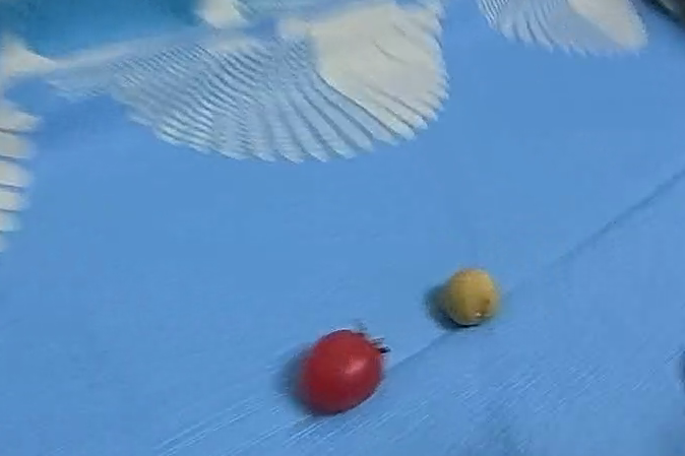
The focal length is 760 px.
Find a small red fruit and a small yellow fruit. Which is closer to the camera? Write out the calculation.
Small red fruit: pixel (338, 369), depth ~ 28.7 cm
Small yellow fruit: pixel (469, 297), depth ~ 32.7 cm
Comparison: 28.7 < 32.7
Answer: small red fruit
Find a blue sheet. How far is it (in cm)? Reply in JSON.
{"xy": [147, 269], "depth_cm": 33.3}
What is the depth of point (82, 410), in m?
0.281
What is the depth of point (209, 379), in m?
0.300
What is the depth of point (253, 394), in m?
0.297
